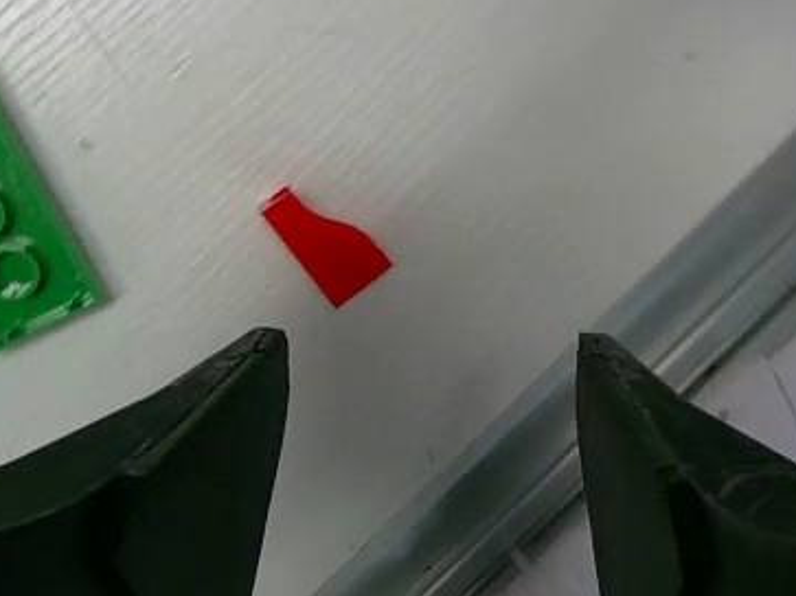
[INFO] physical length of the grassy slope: No grassy slope in this image.
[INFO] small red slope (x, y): (323, 250)
